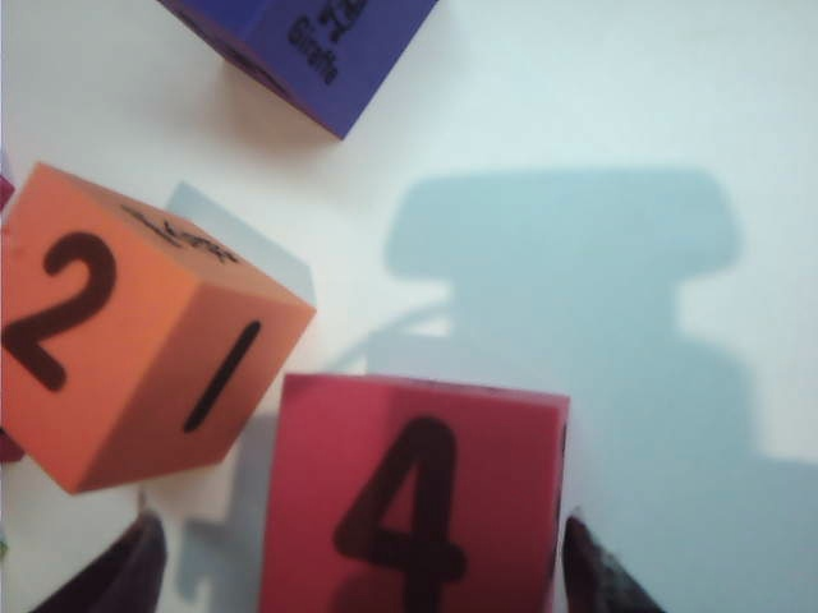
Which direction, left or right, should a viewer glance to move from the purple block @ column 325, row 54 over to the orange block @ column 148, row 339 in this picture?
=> left
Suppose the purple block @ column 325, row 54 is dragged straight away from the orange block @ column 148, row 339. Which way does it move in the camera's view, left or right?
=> right
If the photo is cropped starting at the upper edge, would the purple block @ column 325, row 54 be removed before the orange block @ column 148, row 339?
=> yes
